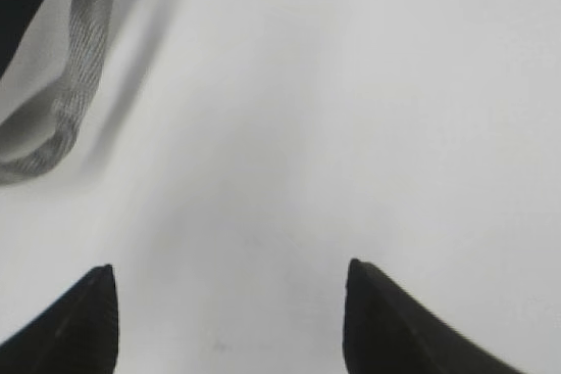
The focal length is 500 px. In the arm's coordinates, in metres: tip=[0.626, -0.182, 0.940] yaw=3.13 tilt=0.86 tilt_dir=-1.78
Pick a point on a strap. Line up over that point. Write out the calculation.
Strap: at (70, 101)
Where the gripper would land: (160, 361)
Offset right in the picture ≈ -0.061 m
Offset up in the picture ≈ 0.151 m
Picture right, in the arm's axes = (cos(yaw), sin(yaw)) = (cos(3.13), sin(3.13)) = (-1.000, 0.012)
Picture up, in the arm's axes = (-sin(yaw), cos(yaw)) = (-0.012, -1.000)
Move = offset right × picture right + offset up × picture up = -0.061 × (-1.000, 0.012) + 0.151 × (-0.012, -1.000) = (0.059, -0.152) m
New position = tip + move = (0.626, -0.182) + (0.059, -0.152) = (0.685, -0.334) m
Length of the move = √(0.059² + (-0.152)²) = 0.163 m
Lined up already (within 0.02 m)? 0.163 ≥ 0.02, so no
